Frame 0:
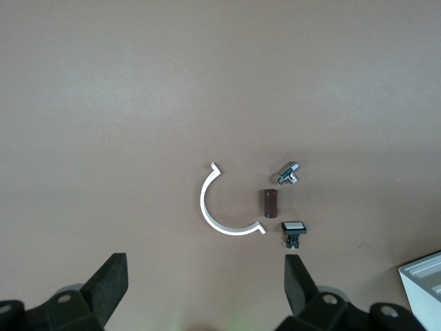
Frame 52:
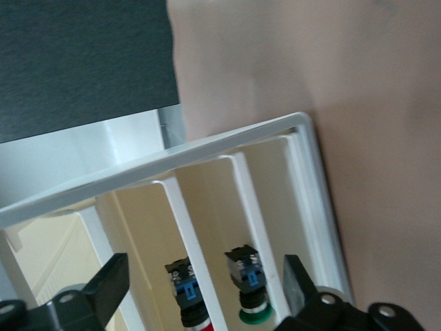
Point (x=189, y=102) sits 0.615 meters from the camera.
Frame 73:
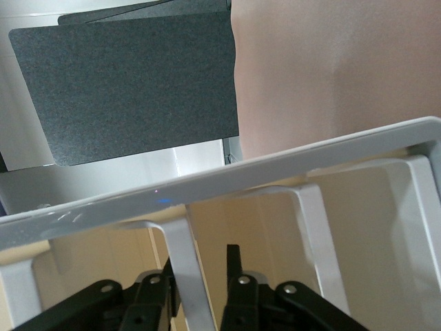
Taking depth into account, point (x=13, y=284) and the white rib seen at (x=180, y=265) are 0.067 meters apart.
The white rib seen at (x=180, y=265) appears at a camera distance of 0.121 meters.
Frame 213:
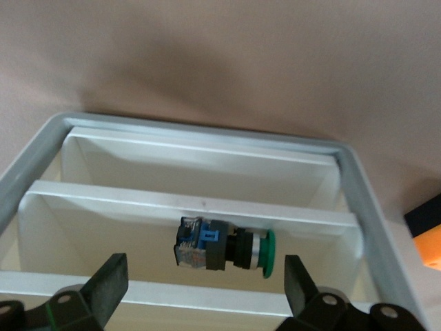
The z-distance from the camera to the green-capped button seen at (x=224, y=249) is 0.205 meters.
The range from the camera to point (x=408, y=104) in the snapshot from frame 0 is 0.583 meters.
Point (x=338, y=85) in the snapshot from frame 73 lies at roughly 0.240 meters from the camera.
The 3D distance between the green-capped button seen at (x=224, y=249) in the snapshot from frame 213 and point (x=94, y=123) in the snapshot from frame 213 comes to 0.164 meters.
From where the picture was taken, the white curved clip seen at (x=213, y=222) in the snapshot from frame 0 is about 0.609 meters away.
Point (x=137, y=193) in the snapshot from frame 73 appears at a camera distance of 0.111 meters.
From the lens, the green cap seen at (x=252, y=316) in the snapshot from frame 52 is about 0.292 meters away.
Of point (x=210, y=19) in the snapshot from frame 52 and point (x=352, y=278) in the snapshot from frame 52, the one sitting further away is point (x=210, y=19) in the snapshot from frame 52.
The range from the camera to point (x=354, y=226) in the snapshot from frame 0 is 0.635 meters.
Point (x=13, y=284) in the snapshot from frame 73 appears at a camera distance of 0.108 meters.
